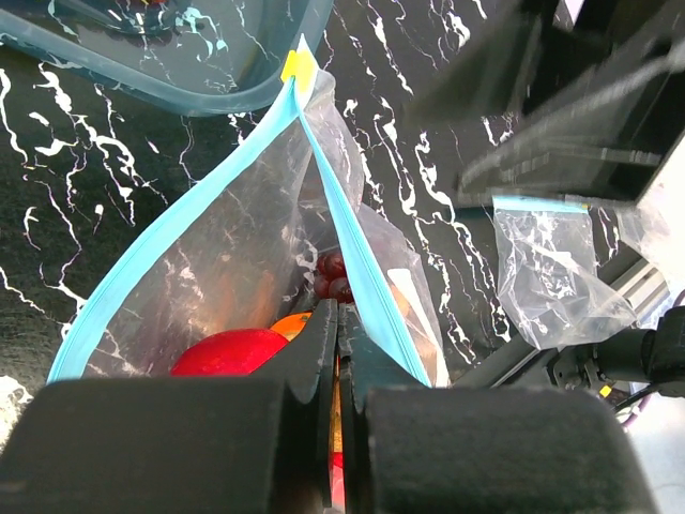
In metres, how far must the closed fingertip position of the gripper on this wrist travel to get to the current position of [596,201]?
0.130

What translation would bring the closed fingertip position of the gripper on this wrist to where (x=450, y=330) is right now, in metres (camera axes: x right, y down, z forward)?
(0.108, 0.050, 0.269)

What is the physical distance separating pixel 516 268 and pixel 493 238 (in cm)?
4.3

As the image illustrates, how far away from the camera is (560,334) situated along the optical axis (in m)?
0.426

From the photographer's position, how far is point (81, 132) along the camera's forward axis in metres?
0.282

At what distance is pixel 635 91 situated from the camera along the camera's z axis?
0.156 metres

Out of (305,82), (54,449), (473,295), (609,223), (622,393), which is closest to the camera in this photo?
(54,449)

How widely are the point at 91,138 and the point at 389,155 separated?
253 mm

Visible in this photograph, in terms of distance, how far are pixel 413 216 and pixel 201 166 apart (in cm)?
20.5

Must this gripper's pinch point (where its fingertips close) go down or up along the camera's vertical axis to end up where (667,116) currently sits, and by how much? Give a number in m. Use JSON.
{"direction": "up", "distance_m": 0.076}

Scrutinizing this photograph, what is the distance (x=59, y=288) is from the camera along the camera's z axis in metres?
0.263

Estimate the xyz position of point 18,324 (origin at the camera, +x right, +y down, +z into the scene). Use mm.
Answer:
(-198, 39, 250)

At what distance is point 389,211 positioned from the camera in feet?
1.318

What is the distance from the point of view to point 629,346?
476 mm

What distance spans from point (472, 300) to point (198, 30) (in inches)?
14.01

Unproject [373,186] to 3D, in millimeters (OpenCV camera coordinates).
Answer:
(27, -70, 397)

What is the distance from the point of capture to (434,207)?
0.431m

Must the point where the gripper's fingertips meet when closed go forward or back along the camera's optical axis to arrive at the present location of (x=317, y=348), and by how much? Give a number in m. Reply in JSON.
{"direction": "back", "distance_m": 0.049}

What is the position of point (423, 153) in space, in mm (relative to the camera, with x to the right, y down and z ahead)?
(82, -112, 434)

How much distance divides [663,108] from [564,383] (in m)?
0.403

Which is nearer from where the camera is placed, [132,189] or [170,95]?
[170,95]

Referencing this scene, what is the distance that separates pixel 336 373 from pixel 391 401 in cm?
6.0

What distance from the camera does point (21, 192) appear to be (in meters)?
0.261

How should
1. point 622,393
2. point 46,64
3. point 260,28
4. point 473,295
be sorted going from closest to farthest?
point 46,64, point 260,28, point 473,295, point 622,393

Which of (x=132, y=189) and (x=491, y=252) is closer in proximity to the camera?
(x=132, y=189)

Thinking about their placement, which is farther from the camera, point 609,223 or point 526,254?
point 609,223

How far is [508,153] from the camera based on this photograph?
6.51 inches
